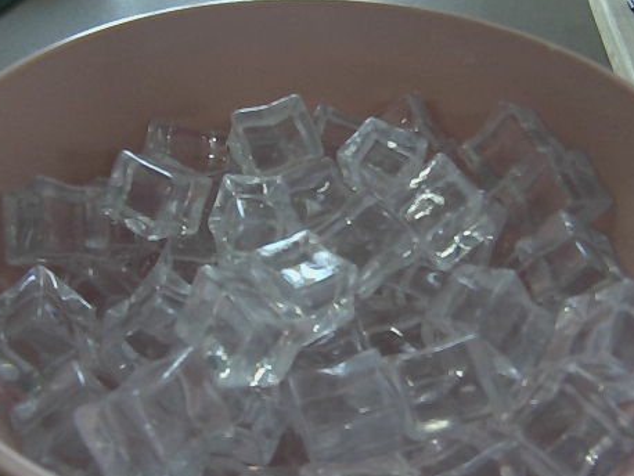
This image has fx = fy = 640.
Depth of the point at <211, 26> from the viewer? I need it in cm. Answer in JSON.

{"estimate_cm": 23.5}

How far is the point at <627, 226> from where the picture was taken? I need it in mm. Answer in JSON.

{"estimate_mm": 196}

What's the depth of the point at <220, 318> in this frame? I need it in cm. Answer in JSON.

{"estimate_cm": 17.8}

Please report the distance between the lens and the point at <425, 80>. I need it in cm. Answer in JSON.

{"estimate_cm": 23.8}

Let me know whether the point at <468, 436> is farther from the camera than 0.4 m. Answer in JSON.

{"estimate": false}

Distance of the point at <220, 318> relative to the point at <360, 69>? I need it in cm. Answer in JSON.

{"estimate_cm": 11.8}

